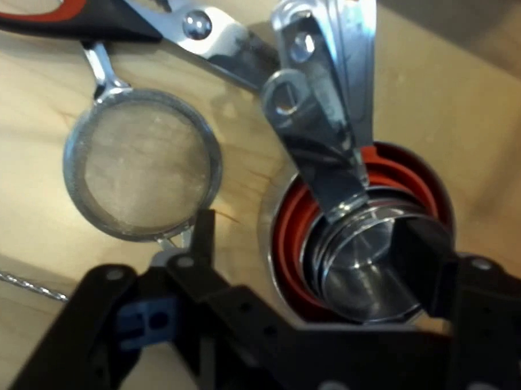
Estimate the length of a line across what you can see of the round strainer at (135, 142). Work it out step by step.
True size ≈ 7.6 cm
Opposite edges: (83, 216), (169, 94)
Size in the image = √((169 - 83)² + (216 - 94)²) = 149 px
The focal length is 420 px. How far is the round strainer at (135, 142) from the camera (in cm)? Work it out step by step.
Depth = focal length · true size / size in the image = 420 · 7.6 / 149 = 21.4 cm
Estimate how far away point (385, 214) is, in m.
0.174
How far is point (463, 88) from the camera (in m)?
0.218
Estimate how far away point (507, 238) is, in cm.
24.0
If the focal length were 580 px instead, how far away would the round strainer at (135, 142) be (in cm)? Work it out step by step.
Depth = focal length · true size / size in the image = 580 · 7.6 / 149 = 29.6 cm
